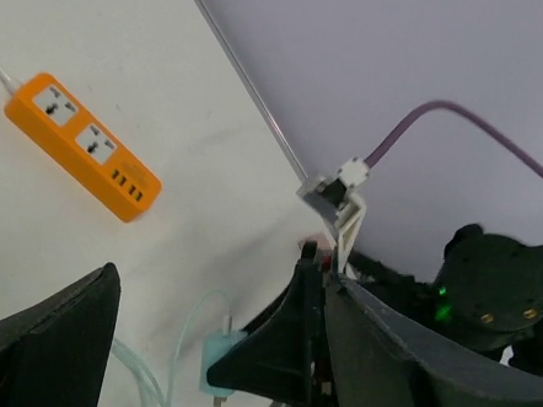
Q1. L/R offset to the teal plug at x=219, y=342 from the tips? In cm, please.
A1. Left 1.1 centimetres.

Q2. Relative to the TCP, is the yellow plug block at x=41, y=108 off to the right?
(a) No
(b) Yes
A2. a

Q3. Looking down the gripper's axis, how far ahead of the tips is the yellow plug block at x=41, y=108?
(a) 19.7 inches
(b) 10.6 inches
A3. b

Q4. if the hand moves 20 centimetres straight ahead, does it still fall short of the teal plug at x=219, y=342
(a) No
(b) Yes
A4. a

